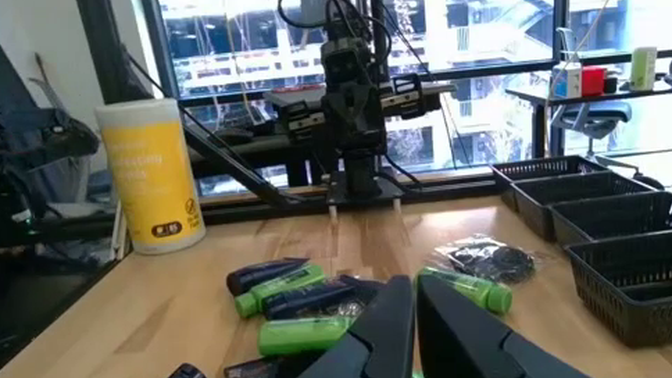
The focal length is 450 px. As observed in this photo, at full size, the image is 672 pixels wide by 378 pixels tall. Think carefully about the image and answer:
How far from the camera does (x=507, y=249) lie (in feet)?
1.715

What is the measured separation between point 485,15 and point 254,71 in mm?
1780

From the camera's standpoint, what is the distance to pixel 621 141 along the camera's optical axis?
11.399 feet

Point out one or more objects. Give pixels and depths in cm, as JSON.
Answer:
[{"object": "cylinder", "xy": [150, 171], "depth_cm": 64.1}]

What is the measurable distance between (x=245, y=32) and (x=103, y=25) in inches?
113.50

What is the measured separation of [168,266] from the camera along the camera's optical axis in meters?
0.626

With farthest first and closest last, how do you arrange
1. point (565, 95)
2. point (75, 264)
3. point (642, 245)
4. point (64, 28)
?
point (64, 28), point (565, 95), point (75, 264), point (642, 245)

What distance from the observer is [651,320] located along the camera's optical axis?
1.052ft

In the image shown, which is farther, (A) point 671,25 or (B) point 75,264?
(A) point 671,25

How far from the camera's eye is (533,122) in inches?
101.10

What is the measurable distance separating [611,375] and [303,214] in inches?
20.77

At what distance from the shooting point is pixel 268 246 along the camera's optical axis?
64.8cm

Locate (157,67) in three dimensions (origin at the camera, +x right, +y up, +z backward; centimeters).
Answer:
(-127.9, 87.4, -343.8)

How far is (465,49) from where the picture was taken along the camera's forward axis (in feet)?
11.283

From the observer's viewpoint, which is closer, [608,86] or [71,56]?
[608,86]

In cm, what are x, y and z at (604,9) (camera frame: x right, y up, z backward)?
(202.5, 135.7, -328.1)

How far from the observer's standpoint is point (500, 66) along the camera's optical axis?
3443 millimetres

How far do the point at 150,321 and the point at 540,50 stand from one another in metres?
3.622
